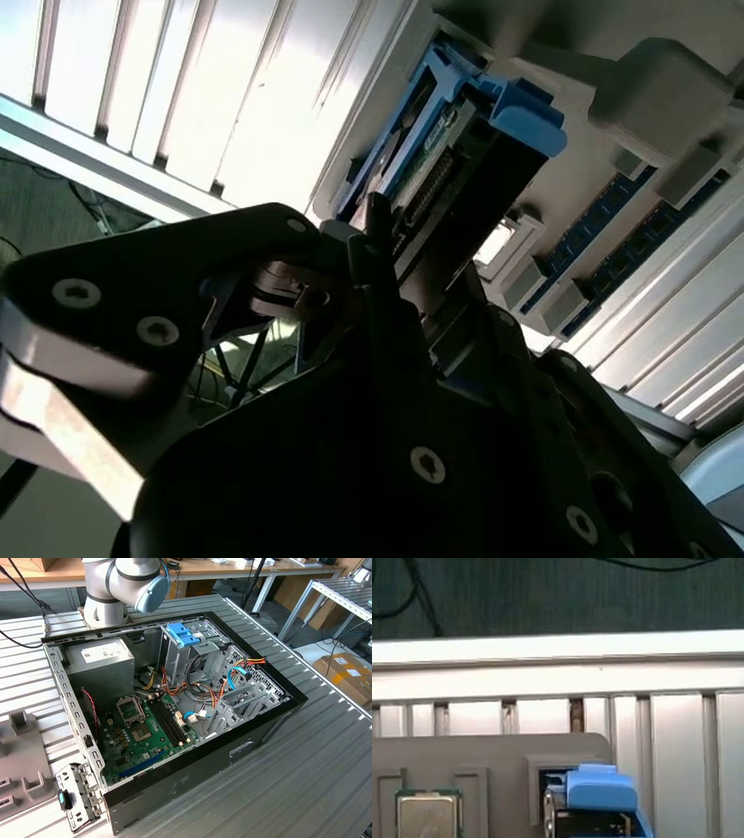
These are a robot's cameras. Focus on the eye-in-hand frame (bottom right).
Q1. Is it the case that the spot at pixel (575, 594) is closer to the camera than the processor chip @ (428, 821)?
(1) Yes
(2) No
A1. 2

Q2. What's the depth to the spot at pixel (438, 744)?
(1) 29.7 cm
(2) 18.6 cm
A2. 1

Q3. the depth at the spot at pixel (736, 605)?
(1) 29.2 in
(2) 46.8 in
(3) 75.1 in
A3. 2

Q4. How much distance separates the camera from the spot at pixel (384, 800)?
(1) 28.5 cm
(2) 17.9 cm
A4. 1

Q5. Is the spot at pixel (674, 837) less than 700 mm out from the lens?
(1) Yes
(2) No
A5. 1

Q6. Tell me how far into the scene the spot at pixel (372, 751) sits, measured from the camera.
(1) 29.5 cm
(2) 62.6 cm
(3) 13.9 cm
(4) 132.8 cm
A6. 1

